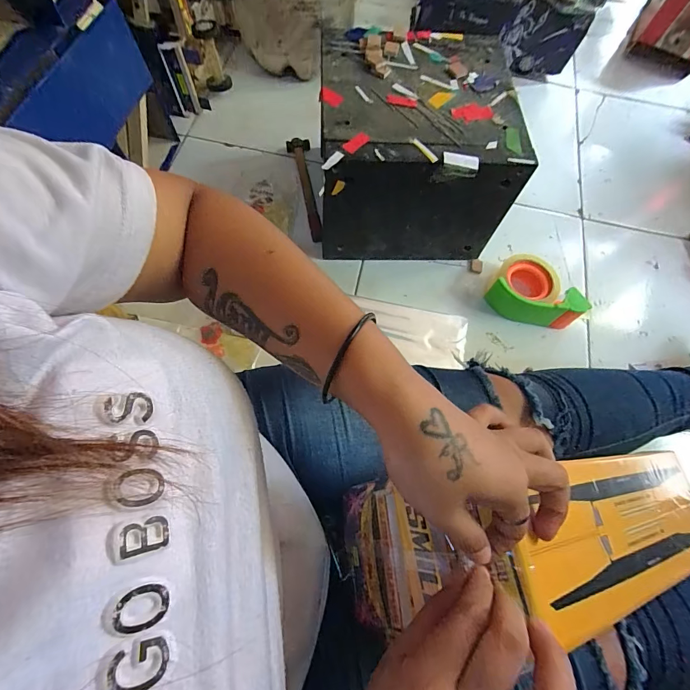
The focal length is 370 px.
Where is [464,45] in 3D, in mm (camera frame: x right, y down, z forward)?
(182, -458, 562)

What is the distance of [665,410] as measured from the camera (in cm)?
48.8

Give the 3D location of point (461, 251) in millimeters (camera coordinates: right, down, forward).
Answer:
(206, -165, 648)

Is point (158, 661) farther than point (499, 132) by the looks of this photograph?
No

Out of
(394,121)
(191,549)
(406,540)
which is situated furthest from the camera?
(394,121)

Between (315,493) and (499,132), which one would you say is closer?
(315,493)

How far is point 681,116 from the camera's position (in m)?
0.857

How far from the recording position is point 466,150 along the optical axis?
48.5cm

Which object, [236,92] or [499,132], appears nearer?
[499,132]

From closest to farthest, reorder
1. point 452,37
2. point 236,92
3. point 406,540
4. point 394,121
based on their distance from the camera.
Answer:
point 406,540
point 394,121
point 452,37
point 236,92

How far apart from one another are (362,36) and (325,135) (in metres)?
0.205

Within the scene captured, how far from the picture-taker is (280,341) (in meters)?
0.221

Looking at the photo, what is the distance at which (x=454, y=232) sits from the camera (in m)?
0.595

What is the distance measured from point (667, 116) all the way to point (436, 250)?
0.729 m

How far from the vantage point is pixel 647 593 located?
10.85 inches

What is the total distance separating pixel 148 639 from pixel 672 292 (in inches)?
34.75

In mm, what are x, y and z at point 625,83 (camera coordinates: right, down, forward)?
(741, -692, 971)

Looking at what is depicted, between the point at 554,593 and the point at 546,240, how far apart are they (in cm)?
63.9

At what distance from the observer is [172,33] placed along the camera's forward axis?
0.622m

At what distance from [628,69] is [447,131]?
0.867 meters

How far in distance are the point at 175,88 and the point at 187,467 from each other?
2.633ft

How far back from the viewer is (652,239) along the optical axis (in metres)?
0.713

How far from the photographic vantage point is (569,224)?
708 millimetres
